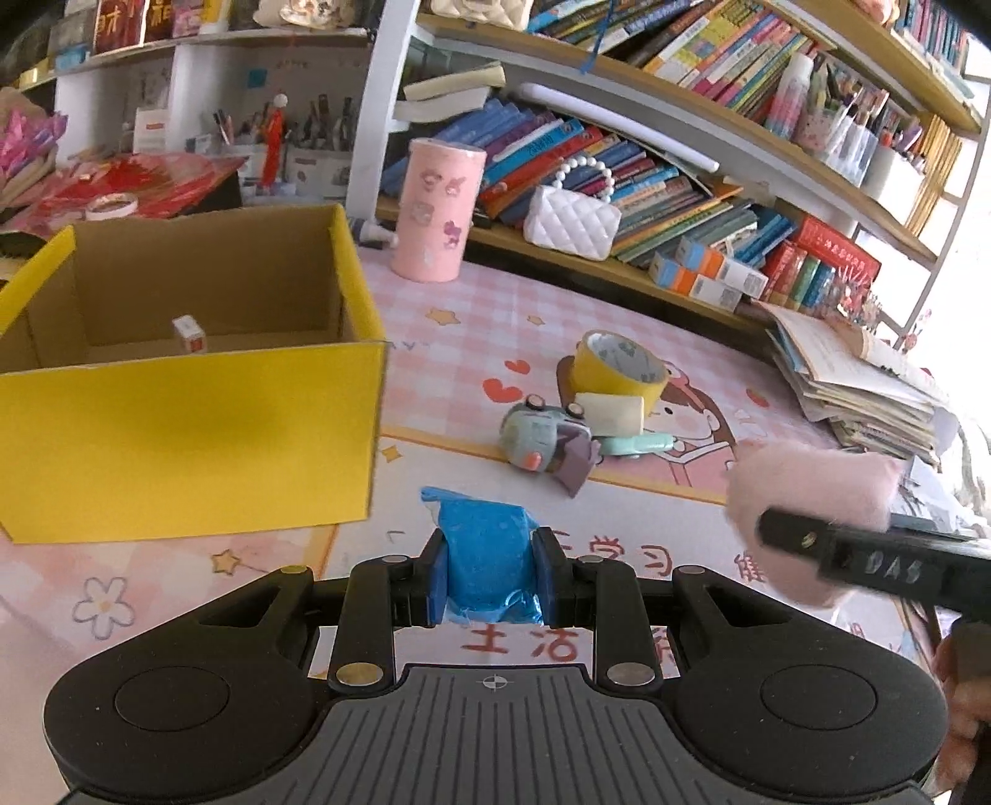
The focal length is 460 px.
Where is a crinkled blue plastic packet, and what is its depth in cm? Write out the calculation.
Location: (487, 550)
Opposite edges: (479, 499), (486, 622)
Apparent size = √((486 - 479)² + (622 - 499)²) = 123 px
Real size ≈ 3.5 cm
Depth = focal length × real size / apparent size = 460 × 3.5 / 123 = 13.1 cm
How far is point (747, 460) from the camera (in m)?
0.222
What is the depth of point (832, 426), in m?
0.523
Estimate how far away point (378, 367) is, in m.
0.184
